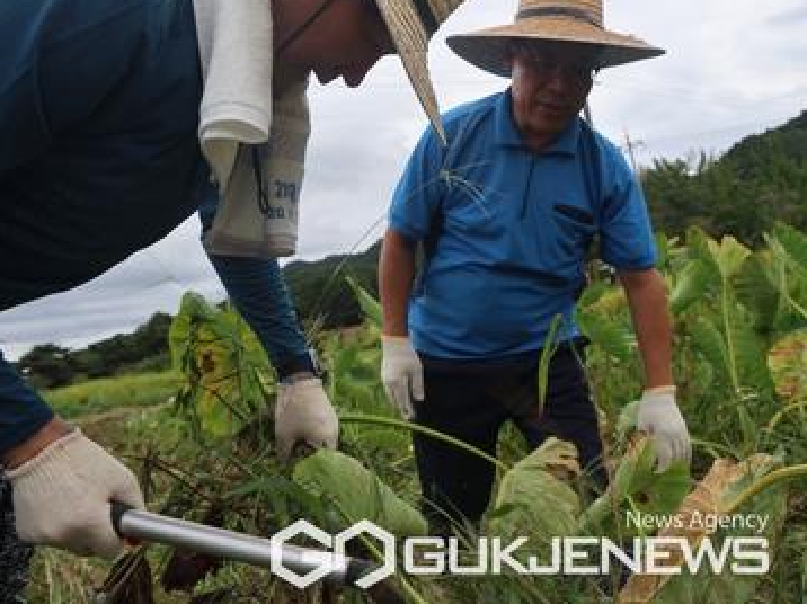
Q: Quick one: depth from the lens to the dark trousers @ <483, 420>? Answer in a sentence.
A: Relative to the camera, the dark trousers @ <483, 420> sit at a depth of 2.5 m.
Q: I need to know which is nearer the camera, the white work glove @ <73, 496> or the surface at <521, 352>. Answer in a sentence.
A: In the comparison between the white work glove @ <73, 496> and the surface at <521, 352>, the closer to the camera is the white work glove @ <73, 496>.
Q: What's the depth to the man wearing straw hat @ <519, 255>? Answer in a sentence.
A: The man wearing straw hat @ <519, 255> has a depth from the camera of 2.5 m.
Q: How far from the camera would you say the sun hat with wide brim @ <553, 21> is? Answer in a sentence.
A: The sun hat with wide brim @ <553, 21> has a depth from the camera of 2.5 m.
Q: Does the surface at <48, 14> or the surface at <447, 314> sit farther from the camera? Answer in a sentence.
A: Of the surface at <48, 14> and the surface at <447, 314>, the one with the larger depth is the surface at <447, 314>.
